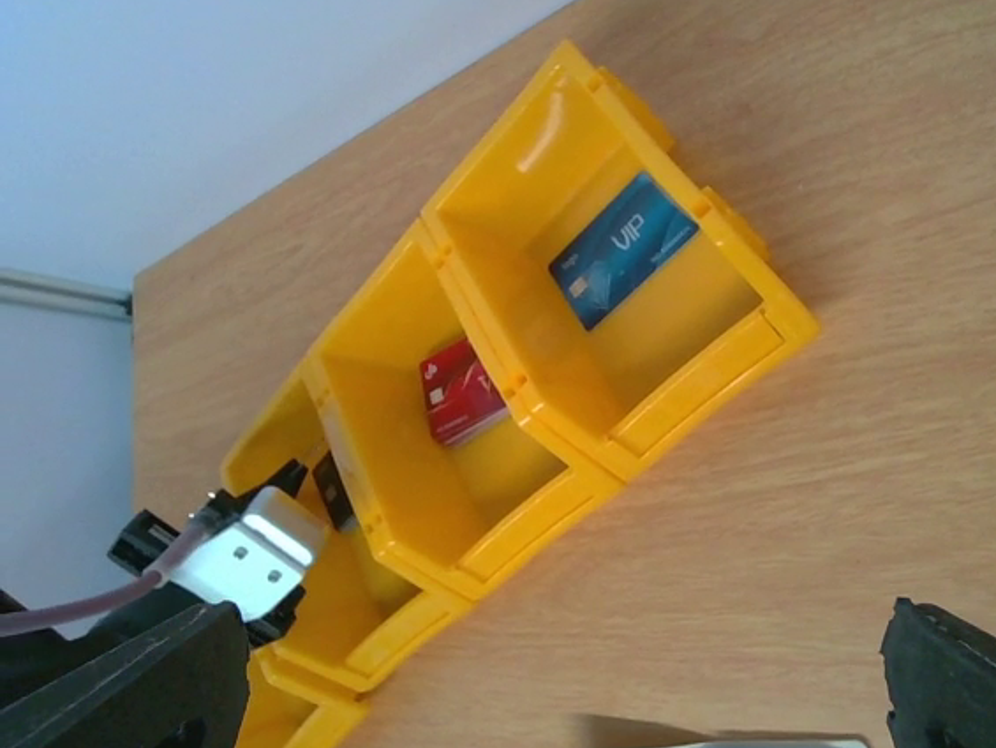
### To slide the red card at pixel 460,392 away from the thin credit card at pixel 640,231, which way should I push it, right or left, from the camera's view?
Left.

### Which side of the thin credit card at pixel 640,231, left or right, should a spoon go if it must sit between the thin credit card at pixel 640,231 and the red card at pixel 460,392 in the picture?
Left.

